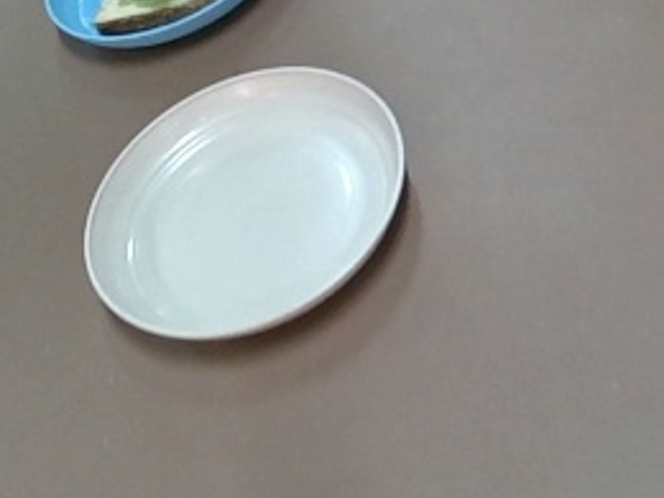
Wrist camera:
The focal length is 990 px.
Is pixel (190, 346) nearer to the point the photo was taken from than pixel (60, 6)?
Yes.
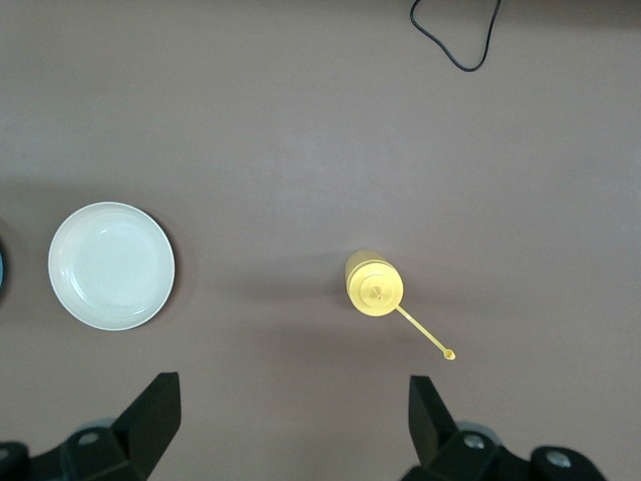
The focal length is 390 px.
Is pixel (203, 447) nearer to the point the photo was taken from than pixel (476, 467)?
No.
